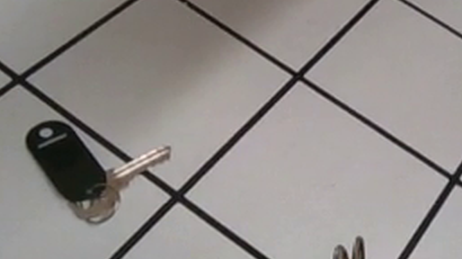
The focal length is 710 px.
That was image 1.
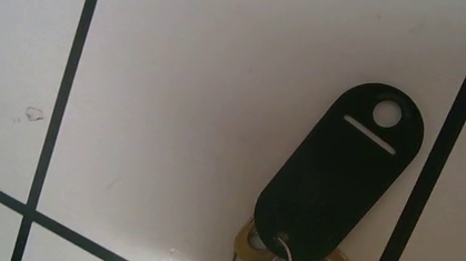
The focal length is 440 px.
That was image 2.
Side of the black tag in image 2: right.
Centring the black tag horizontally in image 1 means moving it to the right.
